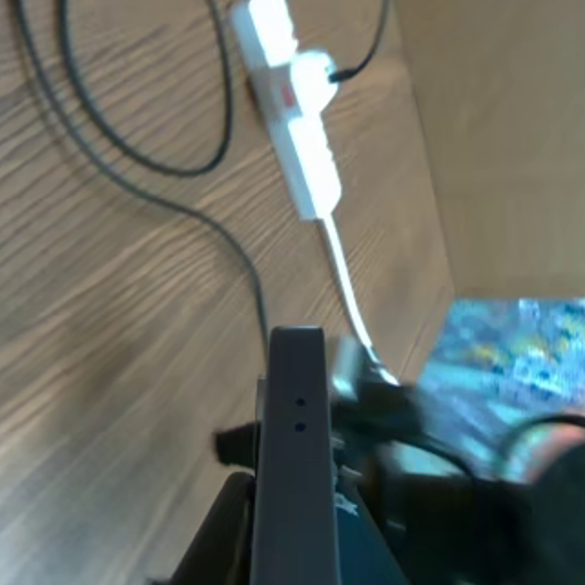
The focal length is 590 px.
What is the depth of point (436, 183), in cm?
94.7
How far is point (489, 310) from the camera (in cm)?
104.0
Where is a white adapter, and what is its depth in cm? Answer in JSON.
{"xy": [292, 84], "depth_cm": 49.2}
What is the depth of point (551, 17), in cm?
75.7
